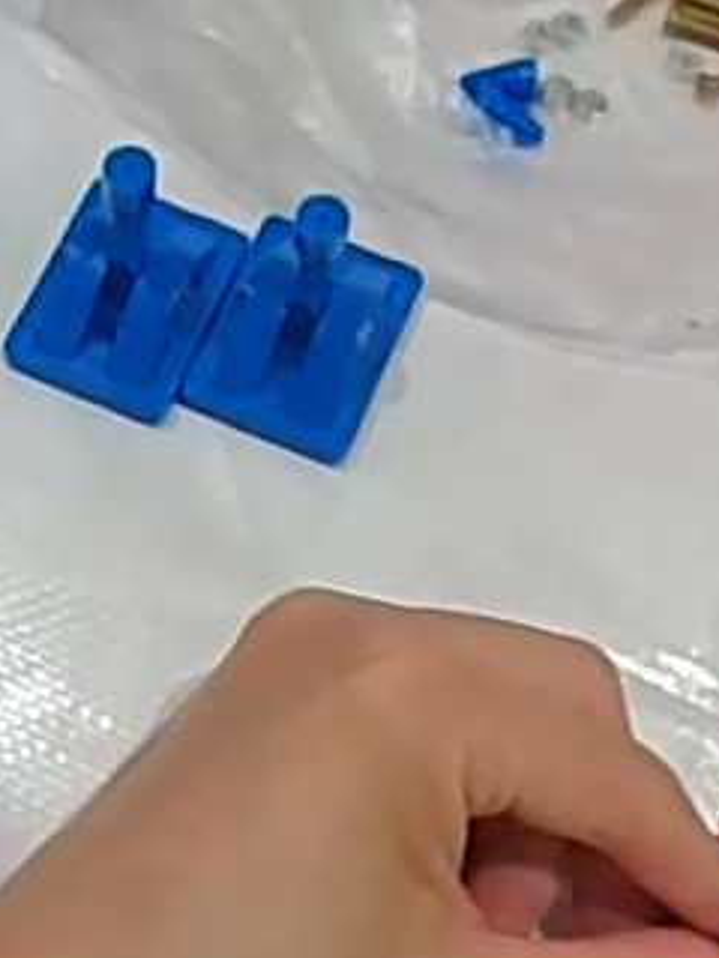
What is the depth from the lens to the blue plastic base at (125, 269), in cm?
34.6
